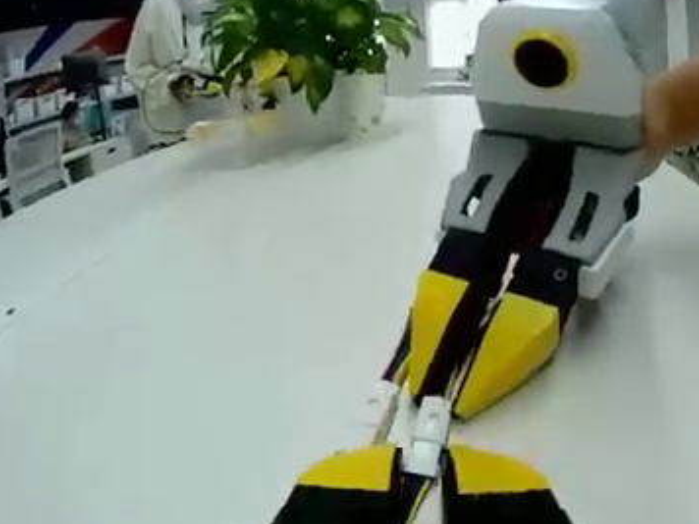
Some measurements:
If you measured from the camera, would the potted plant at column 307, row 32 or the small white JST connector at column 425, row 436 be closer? the small white JST connector
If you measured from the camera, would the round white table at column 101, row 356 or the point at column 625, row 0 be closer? the point at column 625, row 0
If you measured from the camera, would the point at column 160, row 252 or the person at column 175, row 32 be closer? the point at column 160, row 252
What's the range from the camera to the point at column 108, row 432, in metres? approximately 0.148 m
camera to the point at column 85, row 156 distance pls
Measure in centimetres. approximately 250.6 cm
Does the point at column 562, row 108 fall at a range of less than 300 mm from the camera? yes
